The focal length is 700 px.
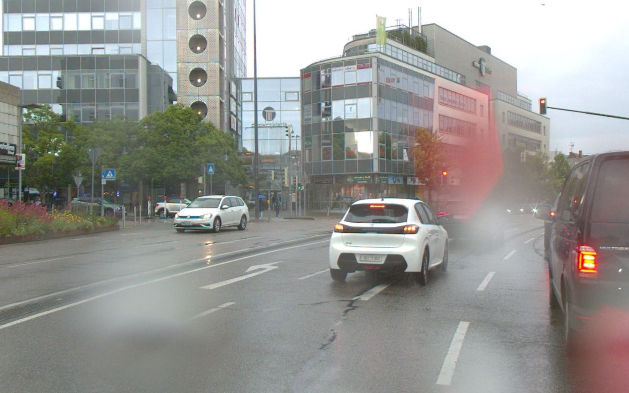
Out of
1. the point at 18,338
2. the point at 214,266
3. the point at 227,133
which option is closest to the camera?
the point at 18,338

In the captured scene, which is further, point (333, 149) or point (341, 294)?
point (333, 149)

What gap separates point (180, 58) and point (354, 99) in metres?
19.6

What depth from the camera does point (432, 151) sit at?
258ft

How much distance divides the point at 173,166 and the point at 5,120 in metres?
24.6

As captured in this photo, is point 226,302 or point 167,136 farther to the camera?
point 167,136

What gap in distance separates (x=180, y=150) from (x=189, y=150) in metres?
1.35

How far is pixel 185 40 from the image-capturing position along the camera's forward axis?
76.2m

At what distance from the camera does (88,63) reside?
250ft

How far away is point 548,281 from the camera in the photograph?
630cm

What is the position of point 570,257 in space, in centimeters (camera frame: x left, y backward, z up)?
(-227, -623, -51)

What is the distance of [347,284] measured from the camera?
11.9 meters

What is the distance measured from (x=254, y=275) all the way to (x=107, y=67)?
68340mm

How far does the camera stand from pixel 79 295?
10.5 meters

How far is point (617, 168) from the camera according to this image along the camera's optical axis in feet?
19.7

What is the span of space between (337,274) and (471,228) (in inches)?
407

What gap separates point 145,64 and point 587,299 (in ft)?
250

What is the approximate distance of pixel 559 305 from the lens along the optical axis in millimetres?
6219

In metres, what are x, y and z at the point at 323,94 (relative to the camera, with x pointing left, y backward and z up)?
(-0.99, -78.93, 11.04)

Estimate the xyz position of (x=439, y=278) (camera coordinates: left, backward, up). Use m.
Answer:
(-2.29, -12.85, -1.43)

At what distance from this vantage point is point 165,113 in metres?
69.9

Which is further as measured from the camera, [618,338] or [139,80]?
[139,80]

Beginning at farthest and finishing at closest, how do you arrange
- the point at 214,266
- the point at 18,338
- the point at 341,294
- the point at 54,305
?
the point at 214,266 > the point at 341,294 > the point at 54,305 > the point at 18,338
